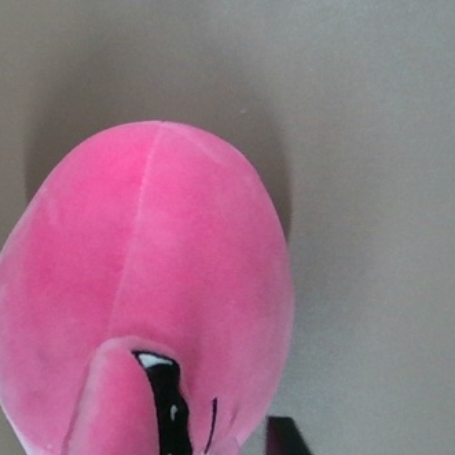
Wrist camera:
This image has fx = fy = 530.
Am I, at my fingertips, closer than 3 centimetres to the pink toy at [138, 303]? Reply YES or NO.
NO
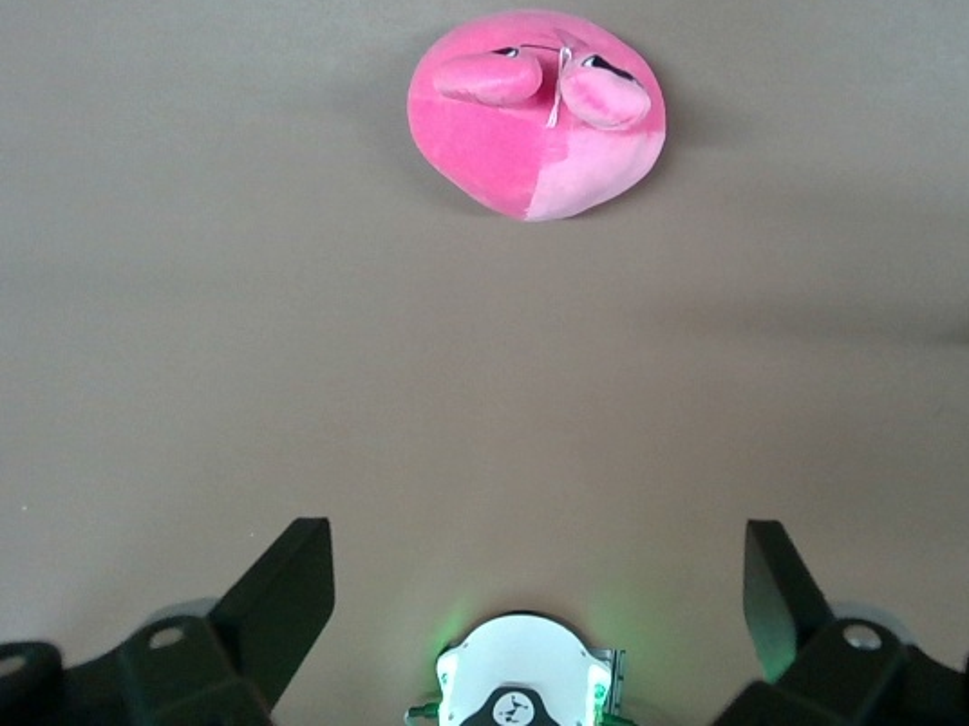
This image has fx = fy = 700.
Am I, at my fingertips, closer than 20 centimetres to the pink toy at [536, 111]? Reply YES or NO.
NO
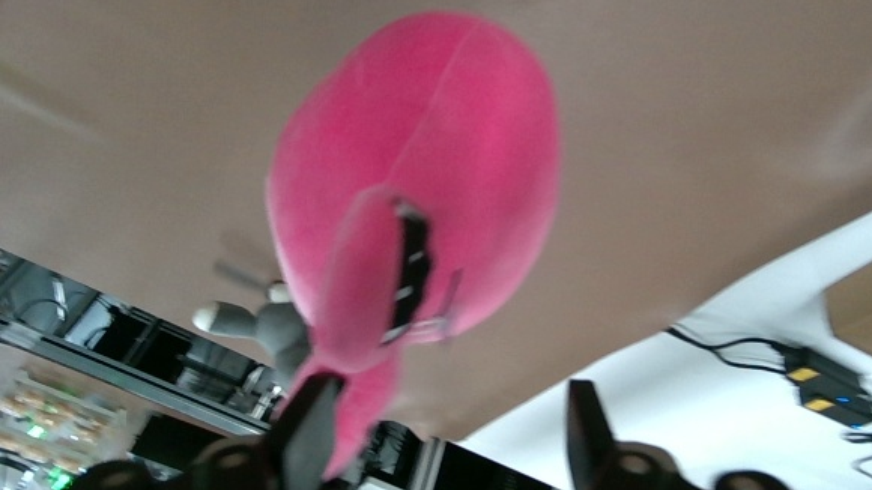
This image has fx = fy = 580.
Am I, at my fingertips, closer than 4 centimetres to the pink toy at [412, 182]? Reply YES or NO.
NO
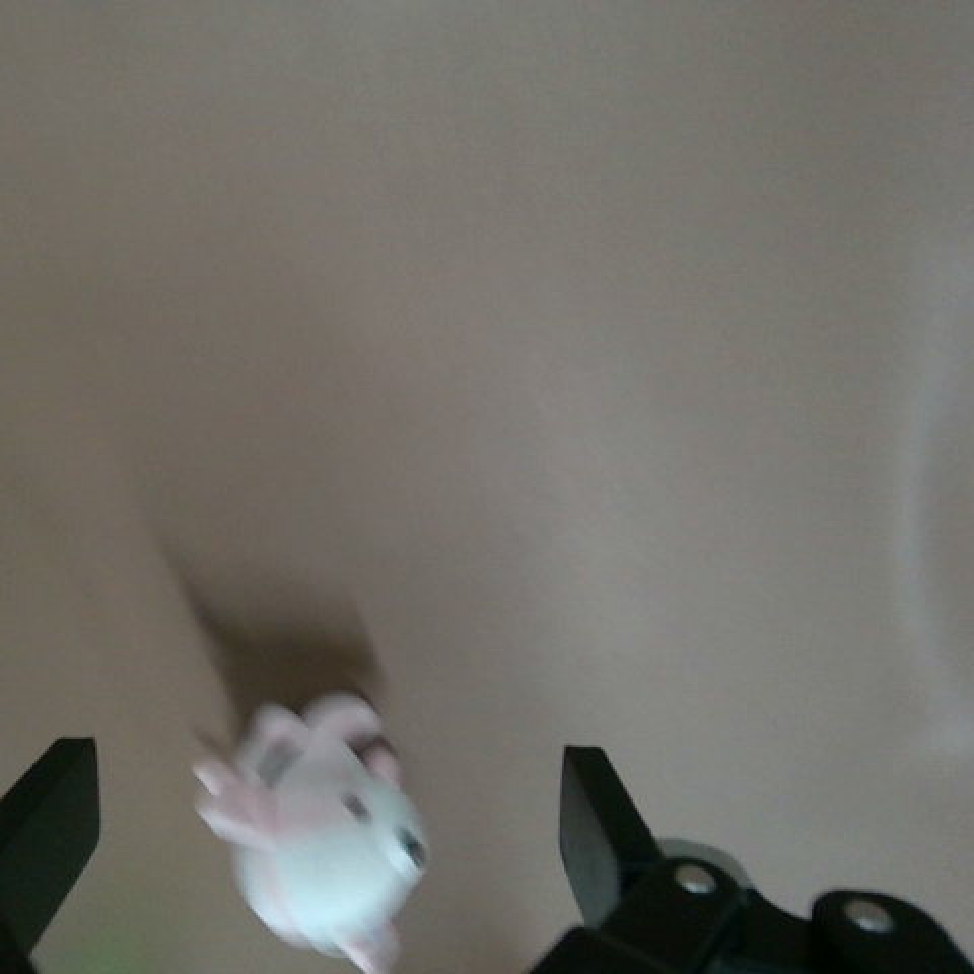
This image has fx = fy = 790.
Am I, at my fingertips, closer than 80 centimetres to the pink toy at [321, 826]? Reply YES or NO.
YES
